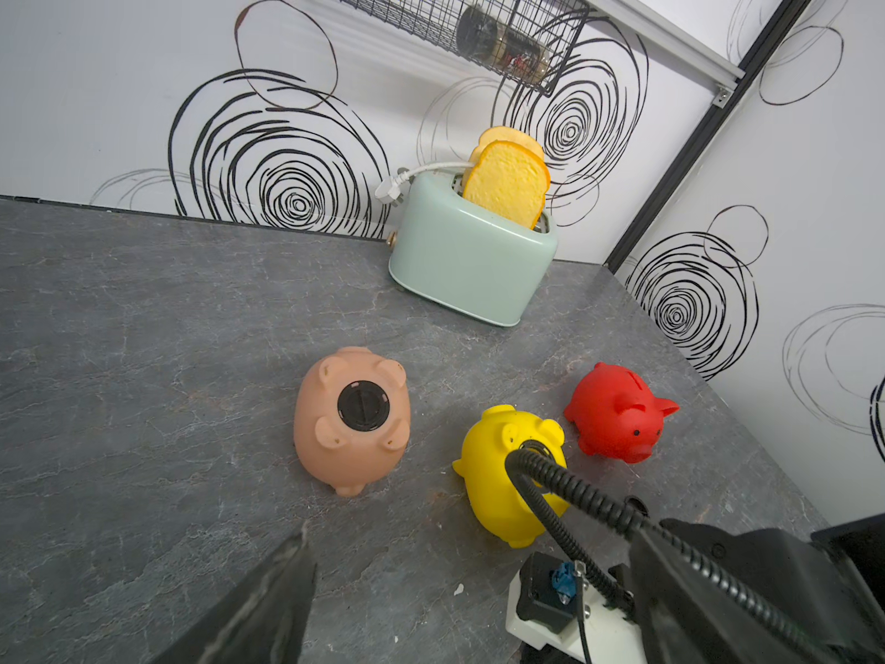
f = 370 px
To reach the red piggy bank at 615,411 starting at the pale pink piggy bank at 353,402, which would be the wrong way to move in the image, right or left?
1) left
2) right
1) left
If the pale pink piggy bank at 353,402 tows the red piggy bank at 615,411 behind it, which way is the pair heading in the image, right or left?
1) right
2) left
2) left
